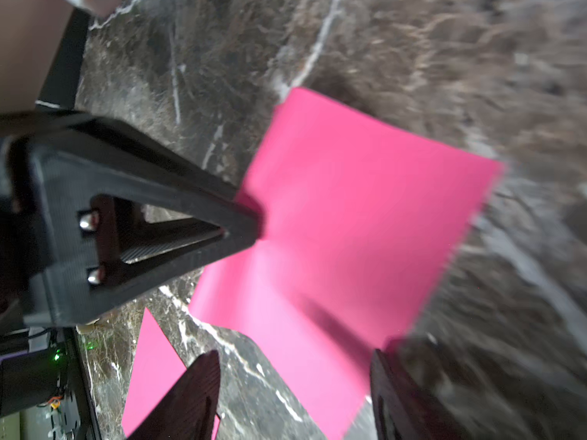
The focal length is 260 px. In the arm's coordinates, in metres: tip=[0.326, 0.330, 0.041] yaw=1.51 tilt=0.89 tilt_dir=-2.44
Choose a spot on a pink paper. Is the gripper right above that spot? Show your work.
Pink paper: pixel (365, 196)
Where the gripper would land: (326, 346)
Gap right in the picture ≈ 0.020 m
Gap up in the picture ≈ 0.058 m
Picture right, in the arm's axes = (cos(yaw), sin(yaw)) = (cos(1.51), sin(1.51)) = (0.061, 0.998)
Picture up, in the arm's axes = (-sin(yaw), cos(yaw)) = (-0.998, 0.061)
Move = gap right × picture right + gap up × picture up = 0.020 × (0.061, 0.998) + 0.058 × (-0.998, 0.061) = (-0.057, 0.023) m
Goal = tip + move = (0.326, 0.330) + (-0.057, 0.023) = (0.269, 0.353) m
Length of the move = √((-0.057)² + 0.023²) = 0.061 m
Lined up (within 0.02 m)? 0.061 ≥ 0.02, so no
